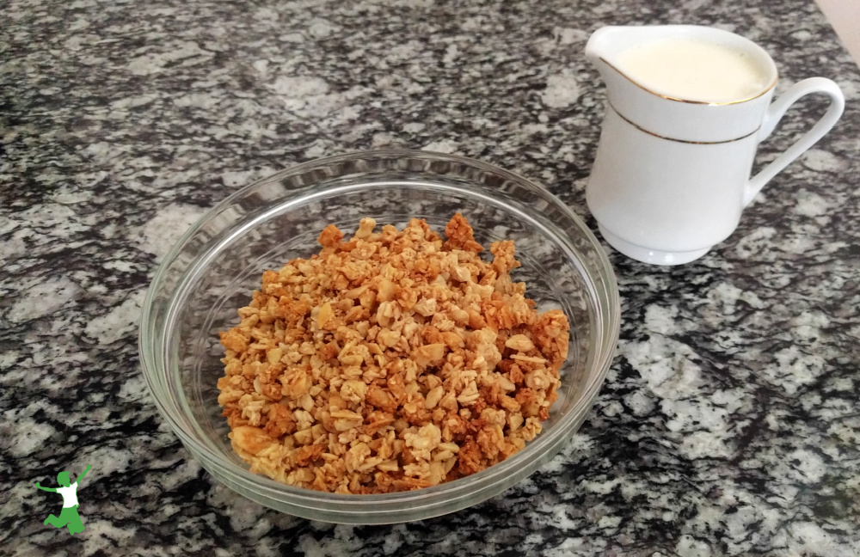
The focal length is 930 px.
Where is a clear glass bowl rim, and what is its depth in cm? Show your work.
Location: (410, 496)
Opposite edges: (149, 382), (617, 331)
Size in pixels = sqrt((617 - 149)^2 + (382 - 331)^2) = 471 px
Physical size ≈ 16.5 cm
Depth = focal length * physical size / size in pixels = 930 * 16.5 / 471 = 32.6 cm
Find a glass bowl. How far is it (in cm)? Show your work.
Location: (294, 233)
Opposite edges: (143, 336), (611, 271)
Size in pixels = sqrt((611 - 143)^2 + (336 - 271)^2) = 472 px
Physical size ≈ 20.6 cm
Depth = focal length * physical size / size in pixels = 930 * 20.6 / 472 = 40.6 cm
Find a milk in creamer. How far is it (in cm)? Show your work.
Location: (692, 70)
Opposite edges: (611, 61), (768, 83)
Size in pixels = sqrt((768 - 611)^2 + (83 - 61)^2) = 159 px
Physical size ≈ 6.5 cm
Depth = focal length * physical size / size in pixels = 930 * 6.5 / 159 = 38.0 cm
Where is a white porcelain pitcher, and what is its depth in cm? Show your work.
Location: (684, 151)
Opposite edges: (604, 236), (769, 56)
Size in pixels = sqrt((769 - 604)^2 + (236 - 56)^2) = 244 px
Physical size ≈ 10.3 cm
Depth = focal length * physical size / size in pixels = 930 * 10.3 / 244 = 39.3 cm
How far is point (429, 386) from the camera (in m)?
0.350
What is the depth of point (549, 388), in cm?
35.9
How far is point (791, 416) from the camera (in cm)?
37.3
